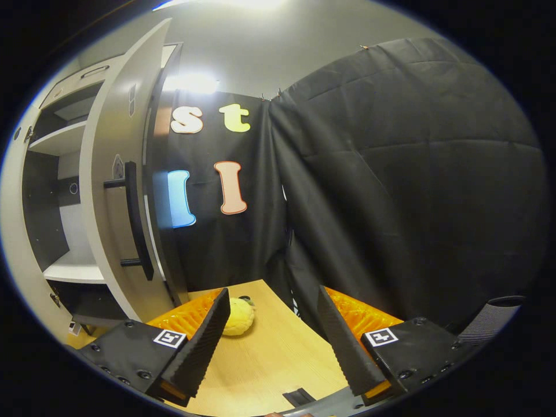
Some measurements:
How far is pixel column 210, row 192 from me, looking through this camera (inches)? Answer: 35.1 in.
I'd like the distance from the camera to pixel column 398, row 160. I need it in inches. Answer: 20.5 in.
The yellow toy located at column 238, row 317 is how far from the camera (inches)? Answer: 21.6 in.
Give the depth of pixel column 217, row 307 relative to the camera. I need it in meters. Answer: 0.110 m.
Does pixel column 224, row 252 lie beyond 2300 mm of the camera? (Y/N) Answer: N.
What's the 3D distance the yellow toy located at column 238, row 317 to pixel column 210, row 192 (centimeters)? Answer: 67.1 cm.
